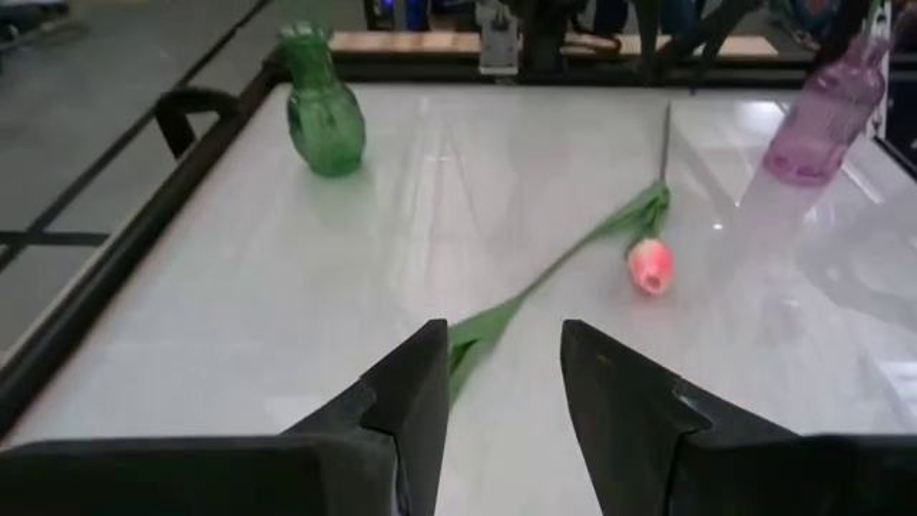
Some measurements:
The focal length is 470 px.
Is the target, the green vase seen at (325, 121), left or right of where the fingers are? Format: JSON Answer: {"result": "left"}
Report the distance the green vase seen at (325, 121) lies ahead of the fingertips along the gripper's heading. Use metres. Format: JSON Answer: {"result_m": 0.357}
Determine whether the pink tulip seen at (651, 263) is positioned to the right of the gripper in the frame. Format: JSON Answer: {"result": true}
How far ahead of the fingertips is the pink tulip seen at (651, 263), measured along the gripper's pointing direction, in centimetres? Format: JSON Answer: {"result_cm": 22.9}
